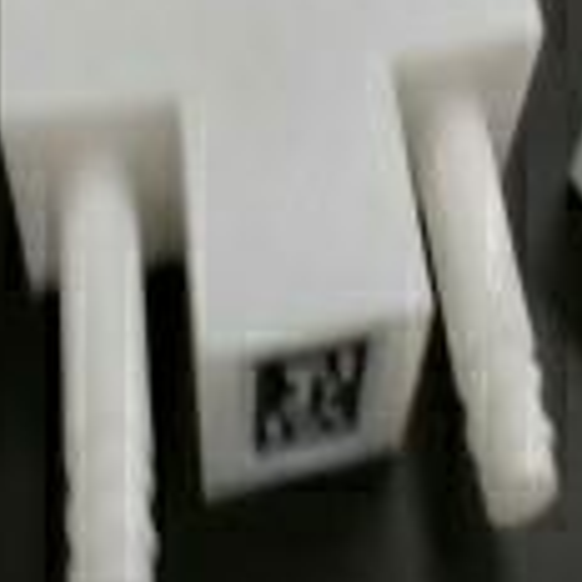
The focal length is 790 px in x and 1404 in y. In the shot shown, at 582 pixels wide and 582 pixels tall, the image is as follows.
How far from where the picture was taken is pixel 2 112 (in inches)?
5.33

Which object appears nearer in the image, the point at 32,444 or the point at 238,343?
the point at 238,343

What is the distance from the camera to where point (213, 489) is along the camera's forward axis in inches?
5.84

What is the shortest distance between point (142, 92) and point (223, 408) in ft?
0.113

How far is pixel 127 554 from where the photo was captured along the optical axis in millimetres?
124

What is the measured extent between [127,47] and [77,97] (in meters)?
0.010

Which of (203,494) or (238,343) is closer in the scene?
(238,343)

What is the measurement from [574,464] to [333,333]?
0.059 metres

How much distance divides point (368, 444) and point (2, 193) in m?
0.081

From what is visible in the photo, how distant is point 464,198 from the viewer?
0.148 metres

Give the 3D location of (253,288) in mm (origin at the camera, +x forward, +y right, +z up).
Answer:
(128, -6, 0)

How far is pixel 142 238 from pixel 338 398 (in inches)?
1.69

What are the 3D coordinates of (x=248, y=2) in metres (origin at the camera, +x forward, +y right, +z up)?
(0.146, -0.008, 0.030)

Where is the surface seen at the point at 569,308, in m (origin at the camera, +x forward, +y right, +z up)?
(0.167, 0.059, -0.002)

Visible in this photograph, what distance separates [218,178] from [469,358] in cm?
4.8

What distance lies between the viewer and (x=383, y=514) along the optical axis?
0.151 m

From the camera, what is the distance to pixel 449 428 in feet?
0.515

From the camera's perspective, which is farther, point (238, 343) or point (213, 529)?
point (213, 529)

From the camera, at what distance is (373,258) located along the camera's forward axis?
13.1 centimetres

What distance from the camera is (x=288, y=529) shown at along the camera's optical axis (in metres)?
0.148

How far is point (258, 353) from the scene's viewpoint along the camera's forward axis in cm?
12.7
